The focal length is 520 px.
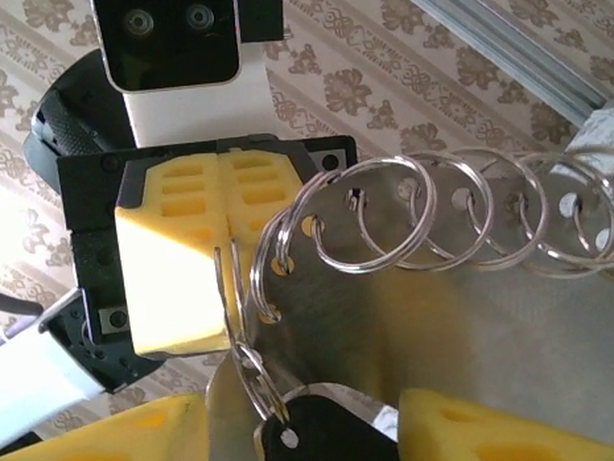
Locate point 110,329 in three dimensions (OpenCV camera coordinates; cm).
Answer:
(-6.8, 3.4, 17.7)

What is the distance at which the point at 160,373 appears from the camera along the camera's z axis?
0.77 m

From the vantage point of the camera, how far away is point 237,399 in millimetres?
105

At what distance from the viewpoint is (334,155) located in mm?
188

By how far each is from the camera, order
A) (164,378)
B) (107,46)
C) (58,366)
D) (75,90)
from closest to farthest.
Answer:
(107,46)
(75,90)
(58,366)
(164,378)

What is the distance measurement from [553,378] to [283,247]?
0.211ft

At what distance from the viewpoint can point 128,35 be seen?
150mm

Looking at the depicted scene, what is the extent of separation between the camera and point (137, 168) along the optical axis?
0.14 m

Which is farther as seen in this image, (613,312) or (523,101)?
(523,101)

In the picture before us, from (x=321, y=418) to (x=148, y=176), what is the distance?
7.7 centimetres

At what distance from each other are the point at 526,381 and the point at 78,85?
0.704ft

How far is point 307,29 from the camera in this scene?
2.352 ft

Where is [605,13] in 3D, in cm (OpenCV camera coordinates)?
(33.1, -24.0, 56.6)

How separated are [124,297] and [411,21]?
66.9 cm

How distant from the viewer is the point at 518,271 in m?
0.11

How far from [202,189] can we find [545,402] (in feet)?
0.30

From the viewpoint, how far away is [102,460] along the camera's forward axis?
7.2 centimetres

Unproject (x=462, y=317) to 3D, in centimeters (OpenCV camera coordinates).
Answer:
(3.2, 1.8, 10.8)

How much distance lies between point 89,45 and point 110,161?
63.5 cm

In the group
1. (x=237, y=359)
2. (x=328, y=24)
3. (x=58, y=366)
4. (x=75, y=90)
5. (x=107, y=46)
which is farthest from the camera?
(x=328, y=24)

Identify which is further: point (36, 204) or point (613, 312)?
point (36, 204)

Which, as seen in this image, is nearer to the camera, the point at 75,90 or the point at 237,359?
the point at 237,359

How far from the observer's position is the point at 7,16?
2.250 ft
